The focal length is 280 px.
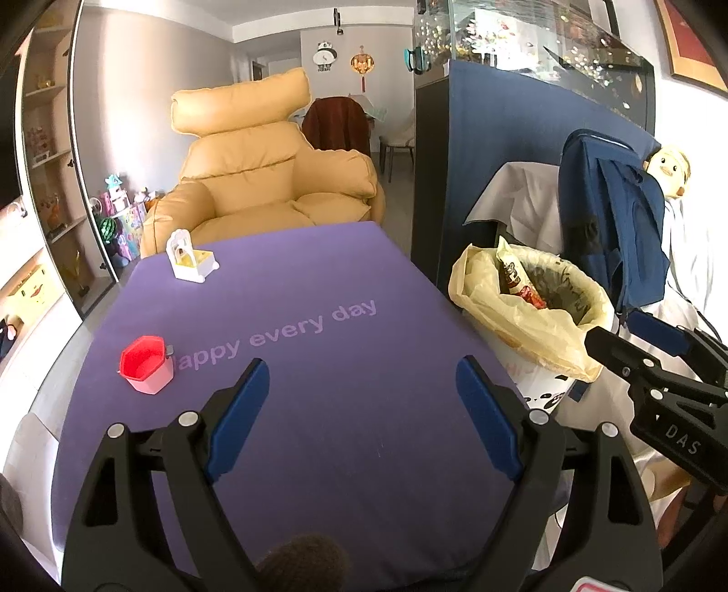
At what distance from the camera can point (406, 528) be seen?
0.497 ft

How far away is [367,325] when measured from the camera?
1.108 ft

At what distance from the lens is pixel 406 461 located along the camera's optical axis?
0.657 ft

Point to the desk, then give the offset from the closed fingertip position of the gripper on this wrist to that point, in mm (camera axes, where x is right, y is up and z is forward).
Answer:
(319,292), offset (-59, 33, 263)

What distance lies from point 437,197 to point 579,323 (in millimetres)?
583

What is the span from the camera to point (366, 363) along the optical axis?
0.952ft

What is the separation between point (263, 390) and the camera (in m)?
0.10

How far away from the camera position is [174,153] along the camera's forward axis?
221.5 centimetres

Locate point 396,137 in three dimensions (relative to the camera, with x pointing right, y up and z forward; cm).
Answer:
(41.5, 178.0, 288.2)

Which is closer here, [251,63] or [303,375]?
[303,375]

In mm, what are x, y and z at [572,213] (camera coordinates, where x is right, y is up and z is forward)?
(396, 146, 401)

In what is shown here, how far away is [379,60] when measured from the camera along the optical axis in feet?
10.77

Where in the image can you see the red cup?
[146, 364]

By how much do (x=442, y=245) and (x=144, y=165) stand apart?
105.63 inches

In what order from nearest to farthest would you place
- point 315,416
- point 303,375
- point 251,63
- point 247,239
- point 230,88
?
1. point 315,416
2. point 303,375
3. point 247,239
4. point 230,88
5. point 251,63

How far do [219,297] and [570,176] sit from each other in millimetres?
642

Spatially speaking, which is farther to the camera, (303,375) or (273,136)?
(273,136)

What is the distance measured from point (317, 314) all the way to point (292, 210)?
53.9cm

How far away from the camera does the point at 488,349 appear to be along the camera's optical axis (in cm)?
30.3
